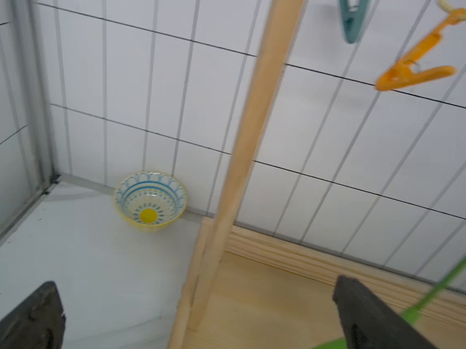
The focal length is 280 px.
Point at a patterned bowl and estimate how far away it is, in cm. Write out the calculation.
Position in the image: (151, 200)
Edge pixels: (128, 176), (173, 221)
Size in pixels = √((173 − 128)² + (221 − 176)²) = 64 px
Physical size ≈ 10.7 cm
Depth = focal length × physical size / size in pixels = 280 × 10.7 / 64 = 46.8 cm
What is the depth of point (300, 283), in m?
0.426
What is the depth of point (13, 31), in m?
0.392
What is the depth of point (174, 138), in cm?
43.4
